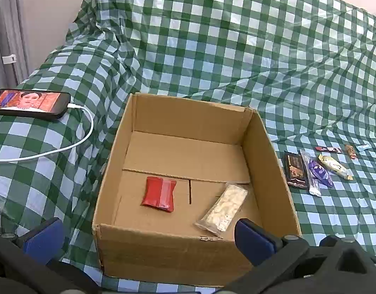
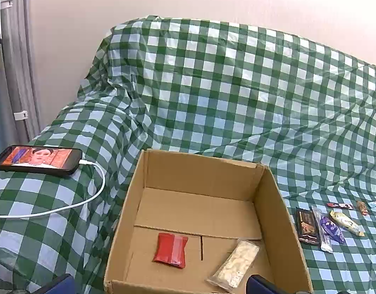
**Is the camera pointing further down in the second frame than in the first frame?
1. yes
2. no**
2

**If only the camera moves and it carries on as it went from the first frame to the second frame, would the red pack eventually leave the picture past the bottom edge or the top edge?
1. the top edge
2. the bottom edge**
2

